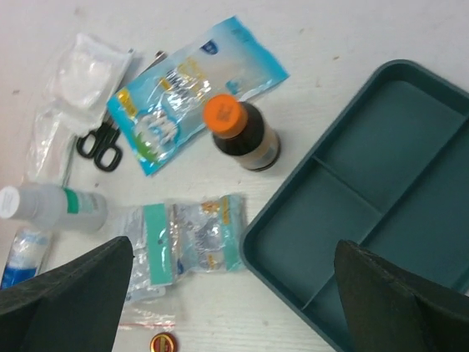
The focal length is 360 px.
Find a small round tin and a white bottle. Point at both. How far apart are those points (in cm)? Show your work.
Small round tin: at (163, 345), depth ≈ 34.4 cm
White bottle: at (51, 206), depth ≈ 32.6 cm
Offset in the image plane ≈ 16.4 cm
Depth offset = 34.4 - 32.6 = 1.8 cm
Straight-line distance = √(offset in the image plane² + depth offset²) = √(16.4² + 1.8²) = 16.5 cm
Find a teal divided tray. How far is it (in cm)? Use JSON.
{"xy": [422, 184], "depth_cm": 29.7}
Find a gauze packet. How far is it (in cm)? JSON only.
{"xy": [88, 71], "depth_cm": 39.8}
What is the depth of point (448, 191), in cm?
29.1
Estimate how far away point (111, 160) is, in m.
0.40
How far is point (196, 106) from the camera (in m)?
0.35
